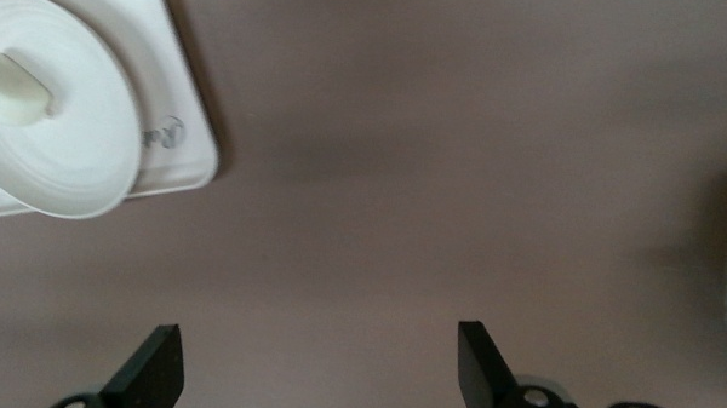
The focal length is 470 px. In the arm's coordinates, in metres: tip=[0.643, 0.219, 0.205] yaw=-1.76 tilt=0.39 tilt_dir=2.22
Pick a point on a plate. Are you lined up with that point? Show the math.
Plate: pixel (70, 165)
Going straight down, the gripper lands at: (406, 135)
Error right in the image ≈ -0.309 m
Error up in the image ≈ -0.051 m
Image right, in the arm's axes = (cos(yaw), sin(yaw)) = (cos(-1.76), sin(-1.76)) = (-0.188, -0.982)
Image up, in the arm's axes = (-sin(yaw), cos(yaw)) = (0.982, -0.188)
Move = error right × image right + error up × image up = -0.309 × (-0.188, -0.982) + (-0.051) × (0.982, -0.188) = (0.008, 0.313) m
Goal = tip + move = (0.643, 0.219) + (0.008, 0.313) = (0.651, 0.532) m
Distance to move = √(0.008² + 0.313²) = 0.313 m
Lined up (within 0.02 m)? 0.313 ≥ 0.02, so no
